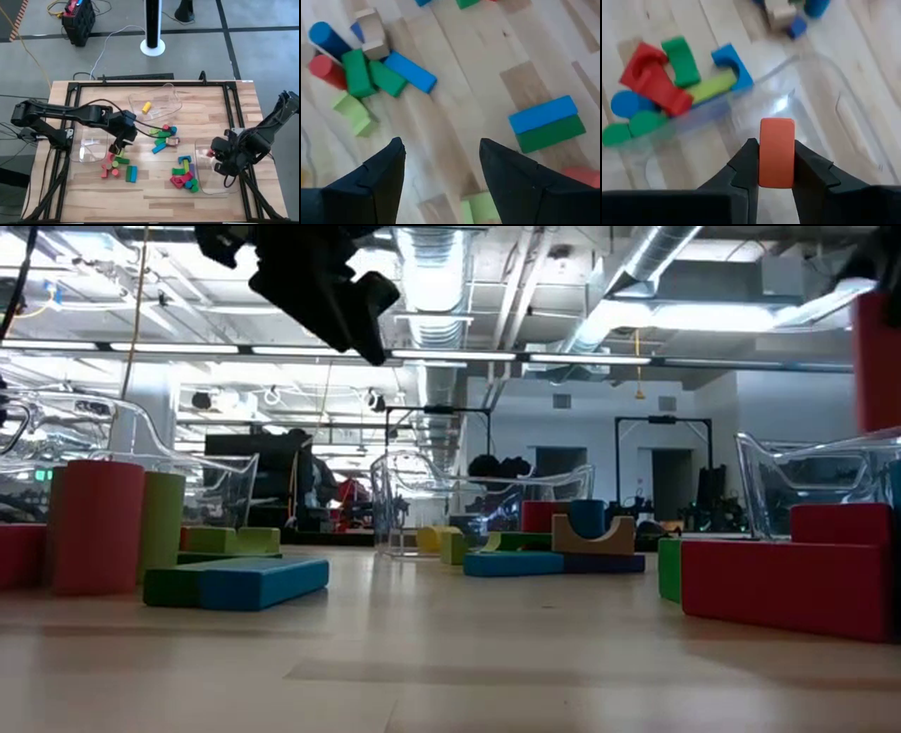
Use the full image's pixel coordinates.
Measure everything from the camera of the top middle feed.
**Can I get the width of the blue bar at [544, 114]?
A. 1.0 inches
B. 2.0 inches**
A

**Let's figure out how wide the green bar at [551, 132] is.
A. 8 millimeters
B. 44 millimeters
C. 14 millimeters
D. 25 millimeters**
D

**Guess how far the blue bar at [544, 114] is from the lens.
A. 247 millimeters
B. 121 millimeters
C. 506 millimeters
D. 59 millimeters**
A

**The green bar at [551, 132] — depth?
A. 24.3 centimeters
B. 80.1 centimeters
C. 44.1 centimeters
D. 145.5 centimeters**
A

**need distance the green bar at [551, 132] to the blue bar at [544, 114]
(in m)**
0.023 meters

